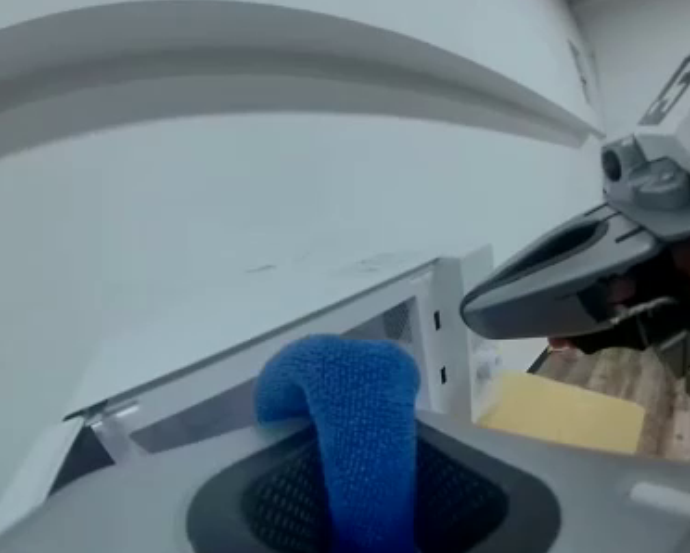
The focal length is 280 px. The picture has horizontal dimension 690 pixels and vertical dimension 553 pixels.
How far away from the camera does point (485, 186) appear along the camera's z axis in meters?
0.990

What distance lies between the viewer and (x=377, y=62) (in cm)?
68.5

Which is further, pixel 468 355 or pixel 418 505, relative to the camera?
pixel 468 355

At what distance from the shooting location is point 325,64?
24.99 inches

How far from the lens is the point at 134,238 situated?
18.49 inches

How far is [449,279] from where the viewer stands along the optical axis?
295mm

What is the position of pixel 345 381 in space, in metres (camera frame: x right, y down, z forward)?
(0.000, 0.028, 0.073)

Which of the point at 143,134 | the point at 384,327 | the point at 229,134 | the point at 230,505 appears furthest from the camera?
the point at 229,134

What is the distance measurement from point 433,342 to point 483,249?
12.4cm

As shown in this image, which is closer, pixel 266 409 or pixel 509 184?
pixel 266 409

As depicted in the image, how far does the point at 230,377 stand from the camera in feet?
0.609

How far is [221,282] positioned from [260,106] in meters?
0.399

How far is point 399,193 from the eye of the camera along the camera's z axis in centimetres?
77.6

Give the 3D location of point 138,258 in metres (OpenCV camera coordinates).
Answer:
(-0.395, -0.033, 0.476)

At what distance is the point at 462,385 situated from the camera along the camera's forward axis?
32.3cm

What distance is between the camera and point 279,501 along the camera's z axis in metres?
0.062

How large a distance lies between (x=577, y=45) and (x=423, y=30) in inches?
98.99

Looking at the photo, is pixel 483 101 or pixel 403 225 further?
pixel 483 101

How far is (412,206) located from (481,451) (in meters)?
0.800

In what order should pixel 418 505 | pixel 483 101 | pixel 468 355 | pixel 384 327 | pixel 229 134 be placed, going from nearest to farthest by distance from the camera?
pixel 418 505 → pixel 468 355 → pixel 384 327 → pixel 229 134 → pixel 483 101

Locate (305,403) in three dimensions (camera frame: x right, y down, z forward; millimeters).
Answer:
(-13, 39, 81)

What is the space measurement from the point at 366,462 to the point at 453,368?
29.5 centimetres

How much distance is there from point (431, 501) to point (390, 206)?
29.43 inches
